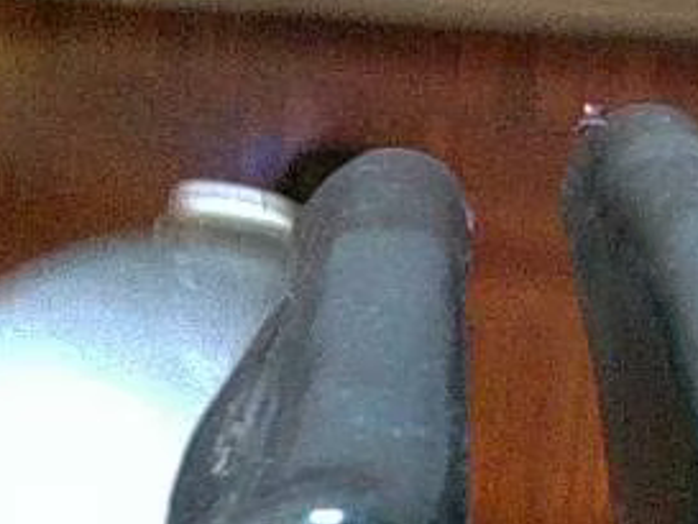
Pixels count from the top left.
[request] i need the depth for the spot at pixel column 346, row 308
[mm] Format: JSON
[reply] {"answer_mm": 65}
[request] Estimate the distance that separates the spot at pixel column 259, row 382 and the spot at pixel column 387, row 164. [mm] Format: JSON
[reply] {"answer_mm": 26}
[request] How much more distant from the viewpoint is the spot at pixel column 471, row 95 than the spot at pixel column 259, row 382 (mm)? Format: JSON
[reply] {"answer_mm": 553}
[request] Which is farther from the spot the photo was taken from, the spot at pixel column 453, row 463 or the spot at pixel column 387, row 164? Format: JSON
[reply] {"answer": "spot at pixel column 387, row 164"}
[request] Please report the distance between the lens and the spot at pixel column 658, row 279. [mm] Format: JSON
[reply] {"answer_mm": 66}
